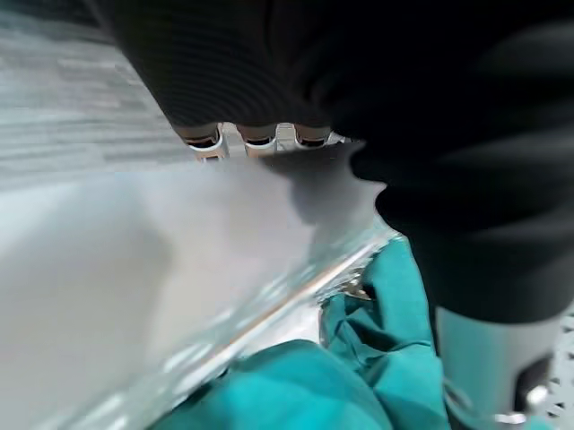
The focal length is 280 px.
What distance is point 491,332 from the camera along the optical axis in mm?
68

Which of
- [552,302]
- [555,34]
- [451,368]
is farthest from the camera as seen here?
[451,368]

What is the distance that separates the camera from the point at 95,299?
2.60 inches

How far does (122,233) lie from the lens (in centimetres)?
7.2

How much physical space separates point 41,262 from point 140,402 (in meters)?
0.045

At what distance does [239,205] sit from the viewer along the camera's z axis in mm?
90

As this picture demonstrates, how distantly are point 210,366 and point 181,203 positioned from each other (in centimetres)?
5.4

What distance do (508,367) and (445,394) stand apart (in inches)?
1.14

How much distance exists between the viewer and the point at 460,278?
6.3 centimetres

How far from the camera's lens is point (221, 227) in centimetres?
8.5

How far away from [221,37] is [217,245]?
0.171 ft

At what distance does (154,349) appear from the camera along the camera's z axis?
0.236ft

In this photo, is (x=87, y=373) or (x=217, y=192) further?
(x=217, y=192)

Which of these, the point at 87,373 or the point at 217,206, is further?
the point at 217,206

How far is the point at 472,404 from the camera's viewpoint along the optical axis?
81 mm

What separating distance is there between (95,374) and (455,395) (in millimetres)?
99

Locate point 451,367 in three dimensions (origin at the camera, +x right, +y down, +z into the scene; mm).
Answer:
(46, 40, 82)

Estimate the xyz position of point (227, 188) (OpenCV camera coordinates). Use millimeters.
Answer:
(-21, -14, 90)

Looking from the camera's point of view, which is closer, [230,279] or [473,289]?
[473,289]

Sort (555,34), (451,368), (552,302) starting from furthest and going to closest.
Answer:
1. (451,368)
2. (552,302)
3. (555,34)

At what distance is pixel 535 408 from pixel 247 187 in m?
0.105

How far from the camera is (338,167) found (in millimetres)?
114

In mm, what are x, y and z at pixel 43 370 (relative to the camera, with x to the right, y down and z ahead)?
(-52, 29, 59)
